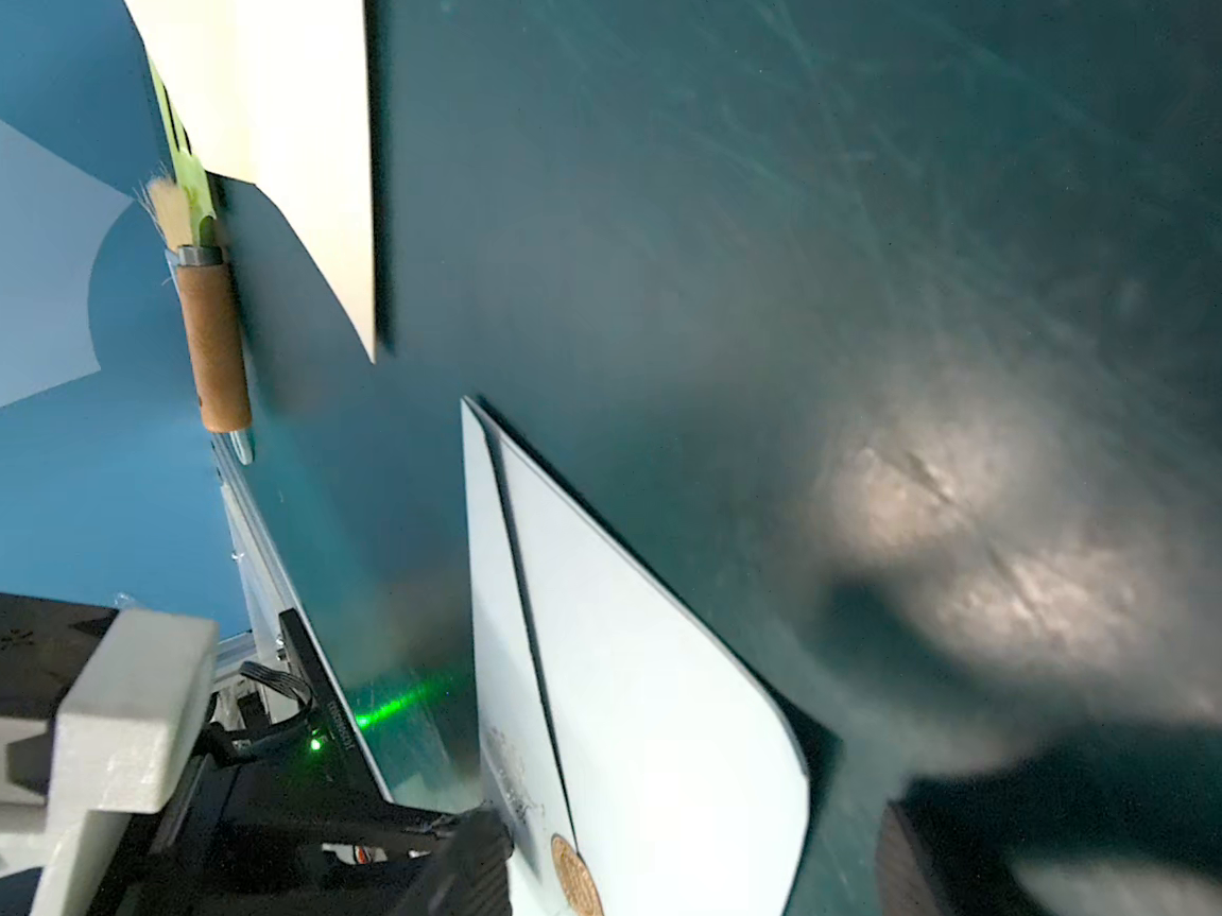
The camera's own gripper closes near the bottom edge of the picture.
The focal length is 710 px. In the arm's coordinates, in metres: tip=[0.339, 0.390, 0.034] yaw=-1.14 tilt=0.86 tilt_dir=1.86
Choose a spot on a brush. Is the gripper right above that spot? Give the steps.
Brush: pixel (201, 269)
Going straight down, the gripper lands at: (787, 778)
Offset right in the picture ≈ -0.364 m
Offset up in the picture ≈ 0.036 m
Picture right, in the arm's axes = (cos(yaw), sin(yaw)) = (cos(-1.14), sin(-1.14)) = (0.418, -0.909)
Picture up, in the arm's axes = (-sin(yaw), cos(yaw)) = (0.909, 0.418)
Move = offset right · picture right + offset up · picture up = -0.364 · (0.418, -0.909) + 0.036 · (0.909, 0.418) = (-0.119, 0.346) m
Goal = tip + move = (0.339, 0.390) + (-0.119, 0.346) = (0.220, 0.736) m
Length of the move = √((-0.119)² + 0.346²) = 0.366 m
Lined up (within 0.02 m)? 0.366 ≥ 0.02, so no
